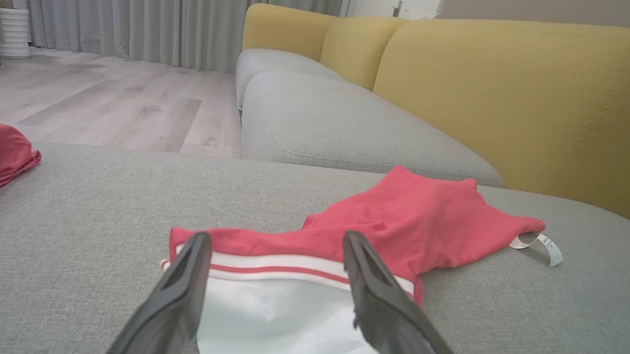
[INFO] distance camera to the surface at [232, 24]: 3458 millimeters
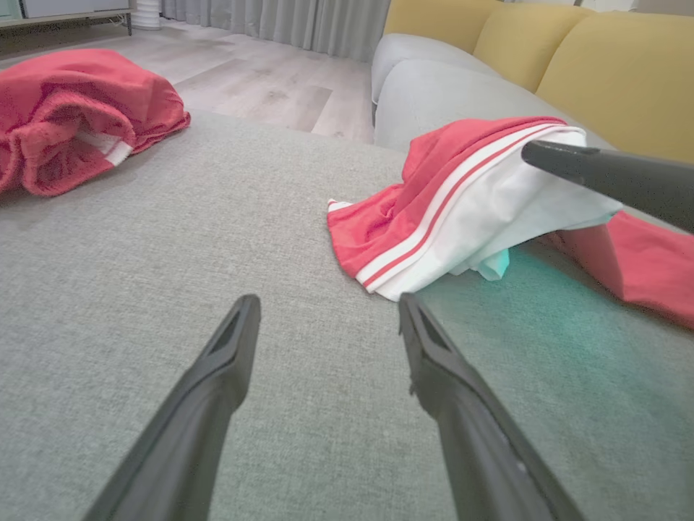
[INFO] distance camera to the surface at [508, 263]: 240 millimeters
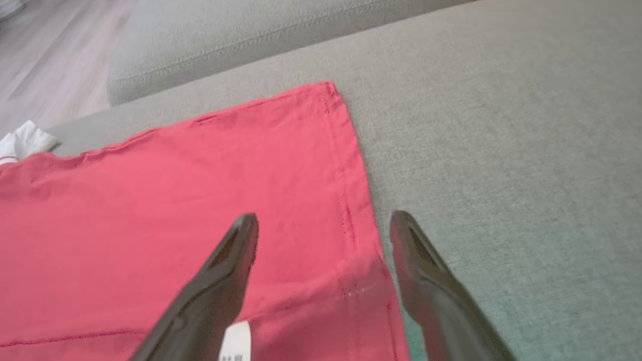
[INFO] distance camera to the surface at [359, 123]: 218 millimeters
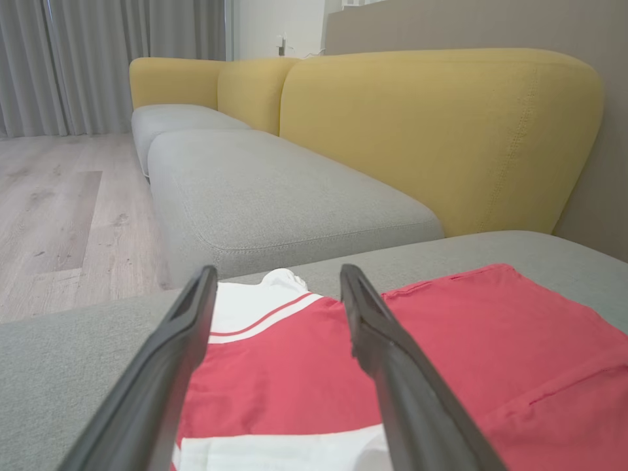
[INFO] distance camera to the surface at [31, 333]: 253 millimeters
